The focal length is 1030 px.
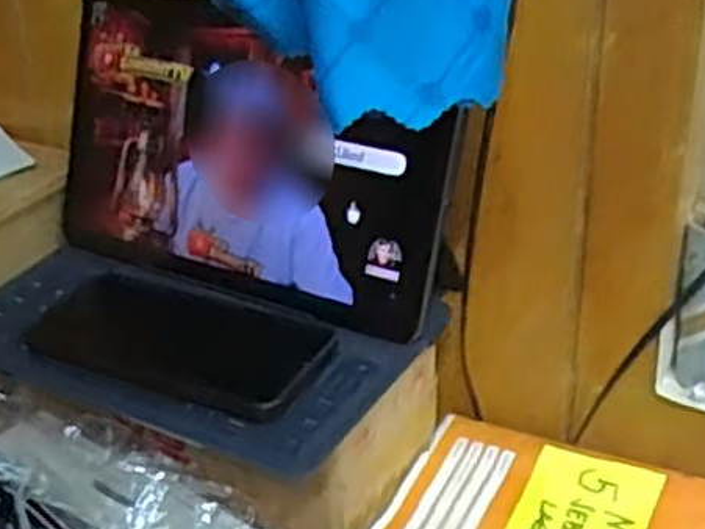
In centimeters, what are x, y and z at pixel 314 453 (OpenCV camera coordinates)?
(-1.9, 9.5, 51.3)

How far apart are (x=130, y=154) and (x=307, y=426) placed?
23.7 centimetres

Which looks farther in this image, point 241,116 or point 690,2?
point 241,116

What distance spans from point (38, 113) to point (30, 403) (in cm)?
22.4

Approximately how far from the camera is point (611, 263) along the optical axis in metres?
0.569

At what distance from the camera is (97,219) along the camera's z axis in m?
0.685

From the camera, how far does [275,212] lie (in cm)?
61.7

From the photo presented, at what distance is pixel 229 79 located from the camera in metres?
0.623

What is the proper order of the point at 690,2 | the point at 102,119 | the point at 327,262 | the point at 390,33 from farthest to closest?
the point at 102,119 → the point at 327,262 → the point at 690,2 → the point at 390,33

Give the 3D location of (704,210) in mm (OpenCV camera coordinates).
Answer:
(188, -28, 560)

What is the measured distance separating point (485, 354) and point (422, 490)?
9.6 centimetres

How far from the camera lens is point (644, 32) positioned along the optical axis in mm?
505

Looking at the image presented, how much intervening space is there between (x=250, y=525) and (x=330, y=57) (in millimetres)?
243

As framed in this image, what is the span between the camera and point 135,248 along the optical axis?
66.8 centimetres

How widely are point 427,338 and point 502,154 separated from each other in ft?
0.362

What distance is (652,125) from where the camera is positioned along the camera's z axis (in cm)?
52.2

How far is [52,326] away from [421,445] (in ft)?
0.767

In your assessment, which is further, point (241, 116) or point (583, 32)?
point (241, 116)

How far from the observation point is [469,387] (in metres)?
0.652

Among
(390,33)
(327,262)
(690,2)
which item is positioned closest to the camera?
(390,33)

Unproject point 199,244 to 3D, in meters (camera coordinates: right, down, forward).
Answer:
(-0.094, -0.012, 0.633)

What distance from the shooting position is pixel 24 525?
0.561m

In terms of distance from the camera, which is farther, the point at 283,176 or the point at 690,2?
the point at 283,176
